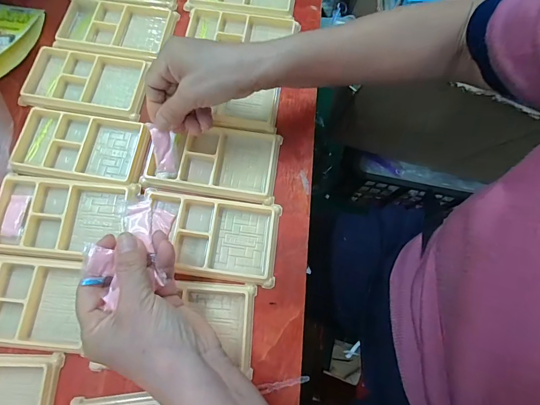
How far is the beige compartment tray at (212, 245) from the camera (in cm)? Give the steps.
Edges: (144, 193), (281, 210)
True size ~ 13.5 cm
Size in pixels = sqrt((281 - 144)**2 + (210 - 193)**2) = 138 px
Focal length ~ 320 px
Distance from the camera = focal length * true size / size in pixels = 320 * 13.5 / 138 = 31.3 cm
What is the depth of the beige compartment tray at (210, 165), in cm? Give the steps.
Edges: (148, 153), (276, 169)
True size ~ 13.4 cm
Size in pixels = sqrt((276 - 148)**2 + (169 - 153)**2) = 129 px
Distance from the camera = focal length * true size / size in pixels = 320 * 13.4 / 129 = 33.2 cm
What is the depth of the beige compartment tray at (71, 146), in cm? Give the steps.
Edges: (16, 141), (145, 160)
True size ~ 14.0 cm
Size in pixels = sqrt((145 - 16)**2 + (160 - 141)**2) = 130 px
Distance from the camera = focal length * true size / size in pixels = 320 * 14.0 / 130 = 34.5 cm
